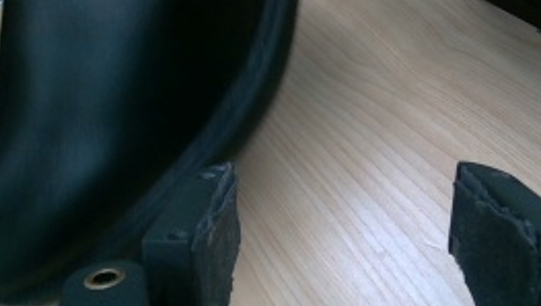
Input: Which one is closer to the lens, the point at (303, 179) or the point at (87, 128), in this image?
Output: The point at (87, 128).
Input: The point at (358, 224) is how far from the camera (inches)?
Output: 8.0 inches.
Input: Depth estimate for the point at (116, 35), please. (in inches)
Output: 7.2 inches.
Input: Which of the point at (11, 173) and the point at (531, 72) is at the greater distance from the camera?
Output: The point at (531, 72).
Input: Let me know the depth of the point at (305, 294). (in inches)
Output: 7.4 inches.
